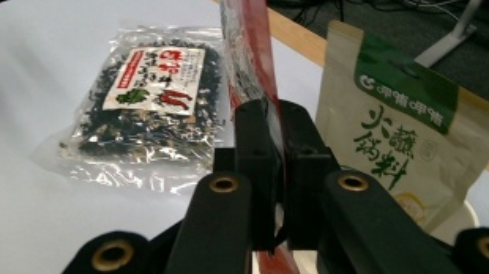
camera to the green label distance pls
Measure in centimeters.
The camera is 22.2 centimeters from the green label.
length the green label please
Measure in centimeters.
Roughly 7.0 centimeters at its longest.
